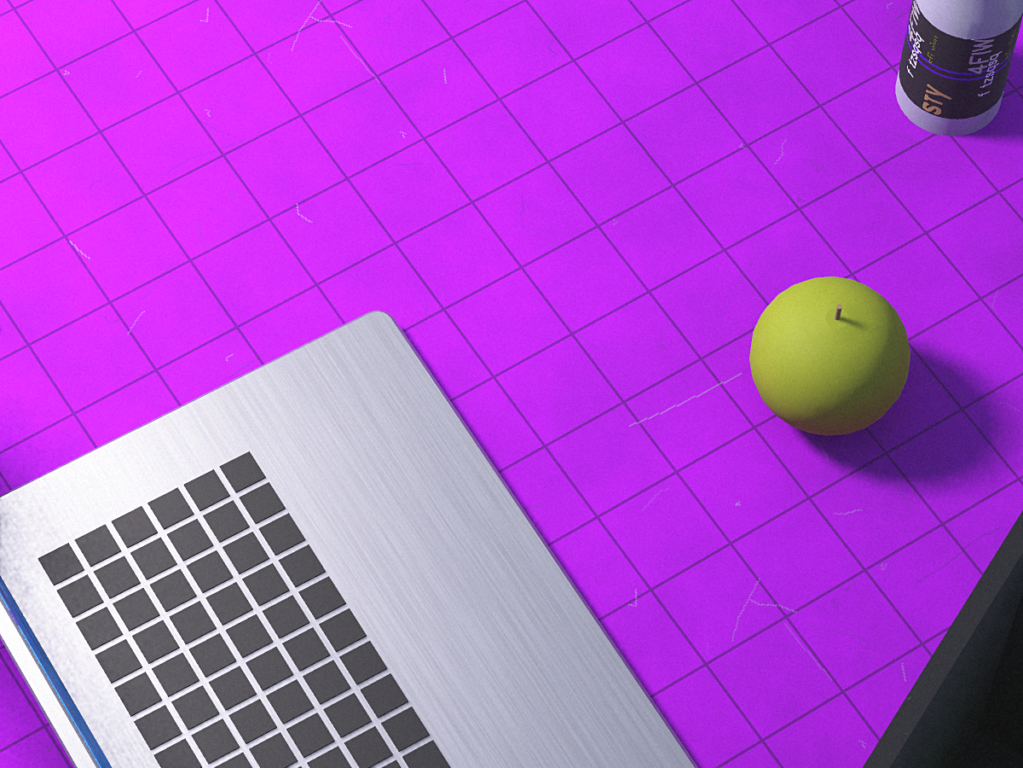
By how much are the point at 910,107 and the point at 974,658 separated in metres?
0.411

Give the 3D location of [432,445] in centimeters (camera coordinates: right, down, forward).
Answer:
(-3.7, 2.9, 155.3)

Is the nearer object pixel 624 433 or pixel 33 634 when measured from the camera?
pixel 33 634

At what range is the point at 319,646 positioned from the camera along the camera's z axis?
1.499 m

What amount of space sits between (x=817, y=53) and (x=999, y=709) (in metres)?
0.387

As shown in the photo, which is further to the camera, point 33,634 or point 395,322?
point 395,322

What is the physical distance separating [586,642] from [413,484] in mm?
114

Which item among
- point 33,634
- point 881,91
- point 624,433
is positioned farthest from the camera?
point 881,91

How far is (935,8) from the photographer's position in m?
1.582

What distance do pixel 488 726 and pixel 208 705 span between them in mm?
126

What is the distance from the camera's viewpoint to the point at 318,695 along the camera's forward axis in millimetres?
1487

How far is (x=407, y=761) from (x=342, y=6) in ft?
1.402

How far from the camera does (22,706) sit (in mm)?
1496

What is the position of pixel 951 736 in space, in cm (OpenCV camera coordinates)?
(18.7, 15.0, 140.4)

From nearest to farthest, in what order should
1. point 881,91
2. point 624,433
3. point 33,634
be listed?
point 33,634 → point 624,433 → point 881,91

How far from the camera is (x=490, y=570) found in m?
1.521

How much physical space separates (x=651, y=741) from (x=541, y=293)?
0.812ft

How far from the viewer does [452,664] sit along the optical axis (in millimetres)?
1497

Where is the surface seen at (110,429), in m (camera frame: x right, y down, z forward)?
(-0.191, 0.022, 1.568)

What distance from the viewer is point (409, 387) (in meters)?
1.569

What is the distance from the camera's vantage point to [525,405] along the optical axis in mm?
1578

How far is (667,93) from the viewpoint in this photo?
167.1 cm
